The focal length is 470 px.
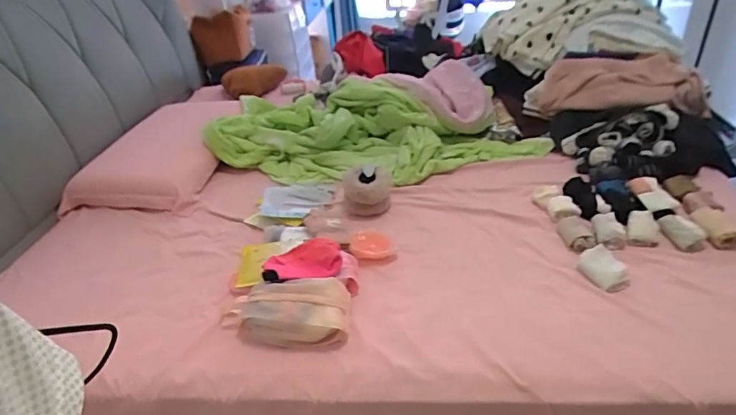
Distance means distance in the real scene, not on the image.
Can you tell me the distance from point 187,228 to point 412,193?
27.26 inches

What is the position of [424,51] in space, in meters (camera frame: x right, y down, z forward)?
(0.275, -0.763, 2.309)

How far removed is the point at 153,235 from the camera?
1.399 meters

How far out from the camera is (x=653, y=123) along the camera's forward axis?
1370 millimetres

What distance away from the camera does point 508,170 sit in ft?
4.960

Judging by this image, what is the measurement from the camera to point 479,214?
1337mm

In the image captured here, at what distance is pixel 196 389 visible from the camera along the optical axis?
0.939m

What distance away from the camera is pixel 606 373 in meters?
0.884

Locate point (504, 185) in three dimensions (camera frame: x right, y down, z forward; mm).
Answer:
(417, -67, 1440)

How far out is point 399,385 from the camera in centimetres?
89.7

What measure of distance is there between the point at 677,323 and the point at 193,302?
1.052 metres

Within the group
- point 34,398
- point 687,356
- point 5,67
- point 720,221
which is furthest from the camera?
point 5,67

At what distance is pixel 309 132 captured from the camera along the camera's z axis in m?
1.713

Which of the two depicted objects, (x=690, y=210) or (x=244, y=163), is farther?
(x=244, y=163)

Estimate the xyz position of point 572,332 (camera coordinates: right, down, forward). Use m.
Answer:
(0.418, 0.256, 0.964)

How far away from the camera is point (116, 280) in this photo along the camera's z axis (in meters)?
1.254

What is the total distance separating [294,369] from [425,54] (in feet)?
5.917

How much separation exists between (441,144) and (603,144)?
1.736ft

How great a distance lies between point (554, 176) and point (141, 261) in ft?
4.004

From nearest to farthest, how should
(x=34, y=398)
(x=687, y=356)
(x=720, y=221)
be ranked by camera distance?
(x=34, y=398), (x=687, y=356), (x=720, y=221)

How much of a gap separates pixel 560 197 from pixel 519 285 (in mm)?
319

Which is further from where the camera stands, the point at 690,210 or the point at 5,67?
the point at 5,67
